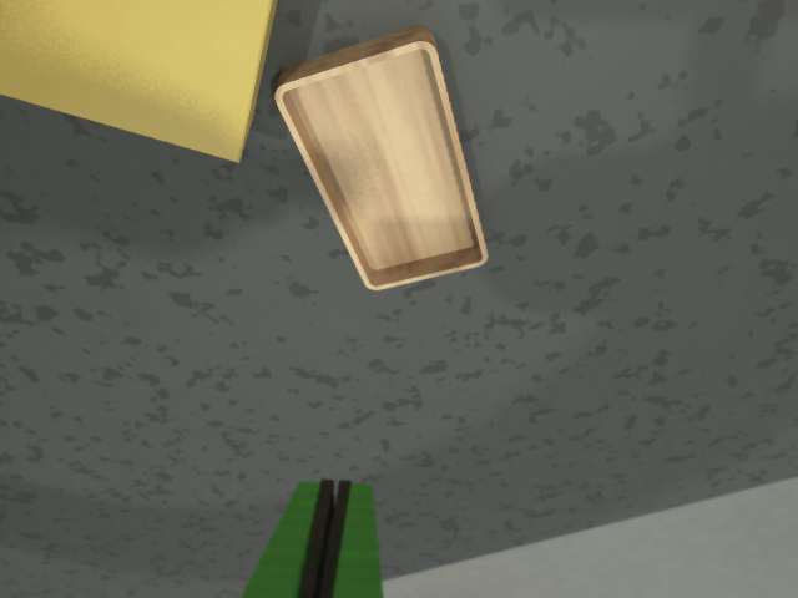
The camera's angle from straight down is 46 deg.
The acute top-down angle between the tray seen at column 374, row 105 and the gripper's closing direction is 73 deg.
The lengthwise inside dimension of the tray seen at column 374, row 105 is 7.0 cm.
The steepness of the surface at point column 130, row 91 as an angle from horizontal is 0 deg.
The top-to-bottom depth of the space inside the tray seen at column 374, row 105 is 0.8 cm.
